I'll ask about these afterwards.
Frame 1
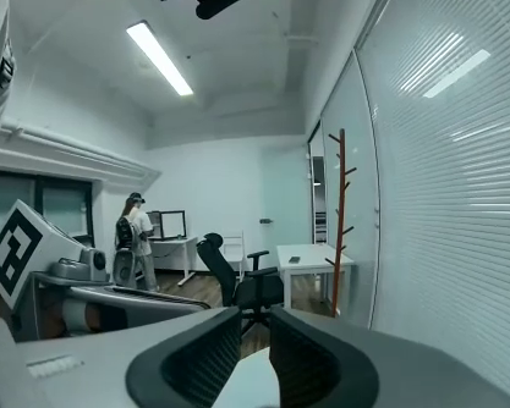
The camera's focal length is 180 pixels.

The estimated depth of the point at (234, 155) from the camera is three hundred nine centimetres.
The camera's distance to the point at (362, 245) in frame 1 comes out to one hundred twenty centimetres.
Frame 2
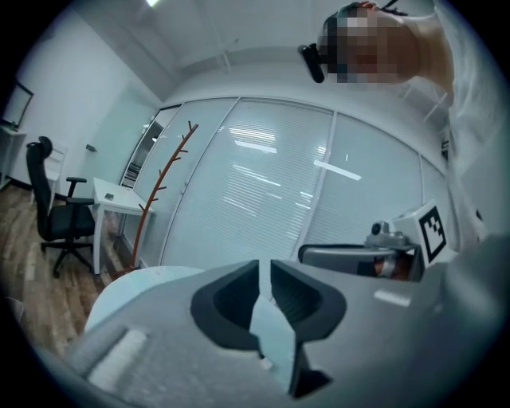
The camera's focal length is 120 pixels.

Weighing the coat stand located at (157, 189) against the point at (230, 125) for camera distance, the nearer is the coat stand located at (157, 189).
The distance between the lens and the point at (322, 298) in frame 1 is one hundred ninety-six centimetres.
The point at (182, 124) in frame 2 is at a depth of one hundred twenty-eight centimetres.
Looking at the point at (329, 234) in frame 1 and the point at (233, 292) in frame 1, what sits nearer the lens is the point at (233, 292) in frame 1.
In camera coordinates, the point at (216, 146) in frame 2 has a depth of one hundred seven centimetres.
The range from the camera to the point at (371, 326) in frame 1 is ninety-five centimetres.
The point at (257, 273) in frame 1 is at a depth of one hundred thirty-eight centimetres.
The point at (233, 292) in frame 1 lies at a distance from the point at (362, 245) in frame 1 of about one hundred twenty-one centimetres.
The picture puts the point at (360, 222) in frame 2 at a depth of seventy centimetres.
